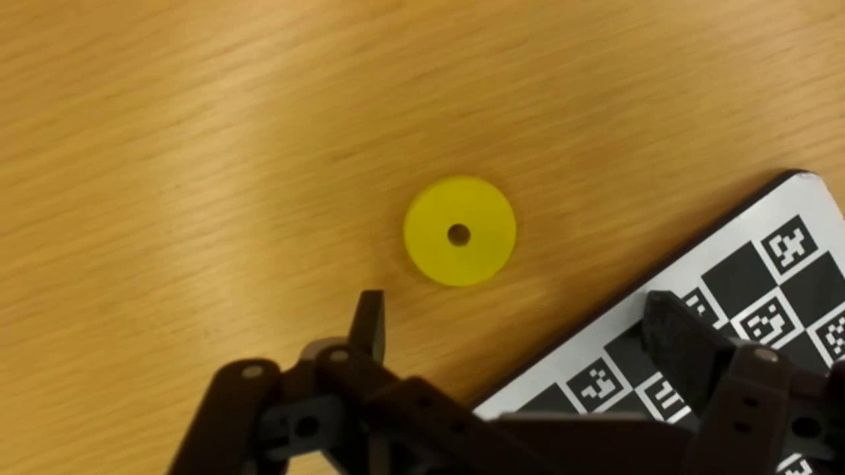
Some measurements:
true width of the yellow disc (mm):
36
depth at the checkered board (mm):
163
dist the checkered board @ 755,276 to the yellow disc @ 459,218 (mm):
102
